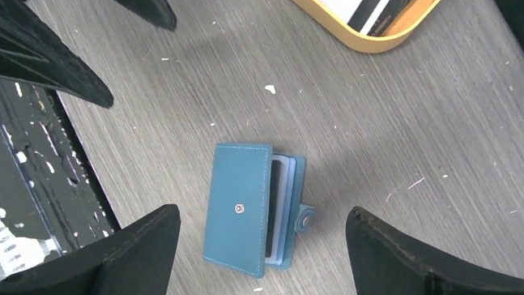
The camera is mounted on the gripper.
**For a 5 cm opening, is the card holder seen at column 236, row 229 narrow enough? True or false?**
False

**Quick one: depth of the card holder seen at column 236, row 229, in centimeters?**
28.2 cm

